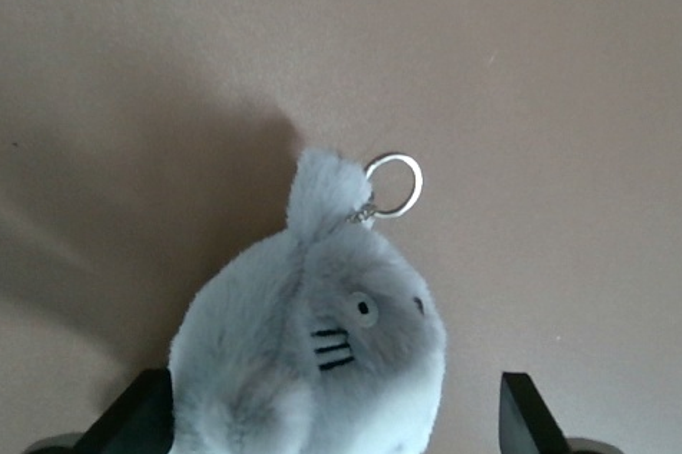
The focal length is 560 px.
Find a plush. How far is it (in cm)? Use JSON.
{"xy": [307, 351], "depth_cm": 13.9}
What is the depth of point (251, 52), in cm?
16.3
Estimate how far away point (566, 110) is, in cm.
22.6
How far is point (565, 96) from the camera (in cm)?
22.3
